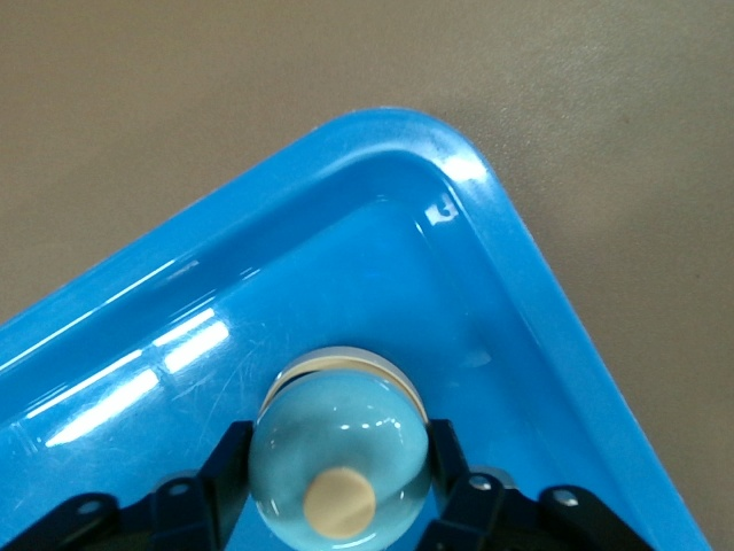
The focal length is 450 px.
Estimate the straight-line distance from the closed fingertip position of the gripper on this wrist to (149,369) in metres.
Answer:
0.076

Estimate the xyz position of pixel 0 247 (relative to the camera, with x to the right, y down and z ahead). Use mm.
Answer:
(-142, -12, 169)

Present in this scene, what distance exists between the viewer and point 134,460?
0.549ft

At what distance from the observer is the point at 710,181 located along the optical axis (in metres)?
0.157

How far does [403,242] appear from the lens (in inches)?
6.23

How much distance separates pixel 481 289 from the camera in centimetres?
14.8

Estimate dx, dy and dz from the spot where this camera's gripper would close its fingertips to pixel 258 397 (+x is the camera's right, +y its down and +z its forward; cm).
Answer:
(-3.1, -1.5, 0.1)

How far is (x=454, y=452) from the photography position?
13.0 cm

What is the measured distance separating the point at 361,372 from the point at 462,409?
4.6 centimetres

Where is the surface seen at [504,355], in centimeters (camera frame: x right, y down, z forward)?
(4.8, 2.8, 15.8)

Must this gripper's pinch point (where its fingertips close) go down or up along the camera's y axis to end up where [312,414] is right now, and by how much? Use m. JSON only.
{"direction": "up", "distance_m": 0.020}

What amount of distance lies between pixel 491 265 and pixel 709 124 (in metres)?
0.102

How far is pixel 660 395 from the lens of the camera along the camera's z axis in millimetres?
162

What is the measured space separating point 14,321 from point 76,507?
0.062m

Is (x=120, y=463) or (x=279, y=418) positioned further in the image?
(x=120, y=463)

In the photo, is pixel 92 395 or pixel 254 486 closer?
pixel 254 486

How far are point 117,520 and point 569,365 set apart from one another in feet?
0.413

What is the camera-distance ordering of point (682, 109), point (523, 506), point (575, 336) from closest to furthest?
1. point (523, 506)
2. point (575, 336)
3. point (682, 109)

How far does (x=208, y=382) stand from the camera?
16.5cm

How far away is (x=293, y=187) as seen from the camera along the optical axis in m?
0.128

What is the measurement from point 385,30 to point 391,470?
148 mm

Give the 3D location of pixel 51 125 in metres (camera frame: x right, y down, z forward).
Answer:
(-0.121, -0.058, 0.167)

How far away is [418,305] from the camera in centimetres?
16.0

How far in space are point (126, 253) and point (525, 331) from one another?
0.397ft

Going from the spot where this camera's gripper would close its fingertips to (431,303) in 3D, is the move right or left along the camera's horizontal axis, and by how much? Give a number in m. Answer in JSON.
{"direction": "right", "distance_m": 0.033}

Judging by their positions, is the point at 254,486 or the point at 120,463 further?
the point at 120,463

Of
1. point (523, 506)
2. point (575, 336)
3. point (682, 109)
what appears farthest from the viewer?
point (682, 109)
